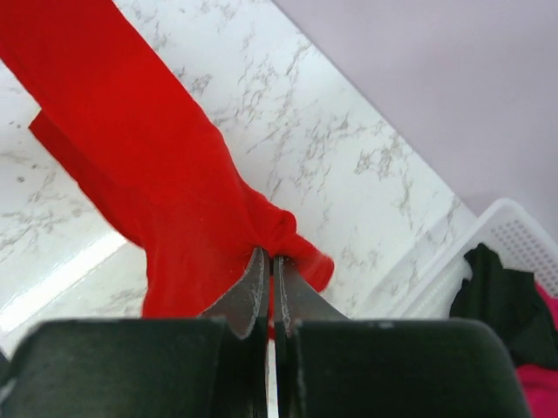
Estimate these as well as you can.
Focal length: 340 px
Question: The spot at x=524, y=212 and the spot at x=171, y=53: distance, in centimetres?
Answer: approx. 65.8cm

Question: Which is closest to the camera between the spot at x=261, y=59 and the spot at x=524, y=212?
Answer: the spot at x=524, y=212

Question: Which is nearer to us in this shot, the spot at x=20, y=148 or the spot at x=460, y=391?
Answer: the spot at x=460, y=391

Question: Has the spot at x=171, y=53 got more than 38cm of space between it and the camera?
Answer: yes

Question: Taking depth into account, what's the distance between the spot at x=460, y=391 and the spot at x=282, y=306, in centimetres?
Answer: approx. 5.8cm

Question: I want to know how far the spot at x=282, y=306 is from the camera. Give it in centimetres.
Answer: approx. 8.5cm

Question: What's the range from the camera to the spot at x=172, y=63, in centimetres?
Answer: approx. 60.0cm

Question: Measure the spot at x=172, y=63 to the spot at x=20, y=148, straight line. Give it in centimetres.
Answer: approx. 27.6cm

